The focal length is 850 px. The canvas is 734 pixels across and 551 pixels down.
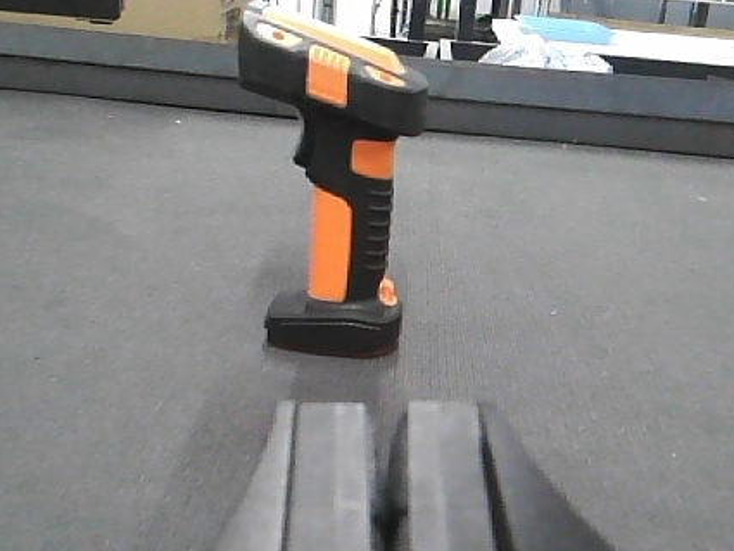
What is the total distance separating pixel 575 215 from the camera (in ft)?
2.450

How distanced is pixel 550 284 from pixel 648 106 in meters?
0.447

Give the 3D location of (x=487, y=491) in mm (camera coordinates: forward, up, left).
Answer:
(98, -24, -14)

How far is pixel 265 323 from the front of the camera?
489mm

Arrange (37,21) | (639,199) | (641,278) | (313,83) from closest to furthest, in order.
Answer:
1. (313,83)
2. (641,278)
3. (639,199)
4. (37,21)

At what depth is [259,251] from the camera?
621 millimetres

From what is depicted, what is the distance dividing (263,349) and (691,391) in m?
0.240

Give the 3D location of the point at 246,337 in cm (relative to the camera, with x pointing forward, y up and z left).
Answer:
(50.1, -3.6, 7.0)

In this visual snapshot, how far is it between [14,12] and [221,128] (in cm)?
30.1

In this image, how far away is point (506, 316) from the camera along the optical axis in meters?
0.547

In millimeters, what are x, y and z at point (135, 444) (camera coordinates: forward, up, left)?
(400, -77, 105)

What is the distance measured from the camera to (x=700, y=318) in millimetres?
566

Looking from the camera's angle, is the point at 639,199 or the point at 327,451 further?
the point at 639,199

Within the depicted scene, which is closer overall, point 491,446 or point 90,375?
point 491,446

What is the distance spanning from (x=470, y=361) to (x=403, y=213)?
0.248 meters

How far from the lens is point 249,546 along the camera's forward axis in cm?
8.7

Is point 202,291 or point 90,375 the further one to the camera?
point 202,291

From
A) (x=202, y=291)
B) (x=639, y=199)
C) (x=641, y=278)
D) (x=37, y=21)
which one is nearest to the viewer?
(x=202, y=291)

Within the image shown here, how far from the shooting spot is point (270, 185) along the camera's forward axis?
763 millimetres

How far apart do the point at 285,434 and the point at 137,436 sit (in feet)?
1.049

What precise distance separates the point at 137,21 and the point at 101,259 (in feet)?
1.669

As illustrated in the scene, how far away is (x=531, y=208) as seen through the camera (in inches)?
29.68

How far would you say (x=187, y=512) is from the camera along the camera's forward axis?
35.9 cm
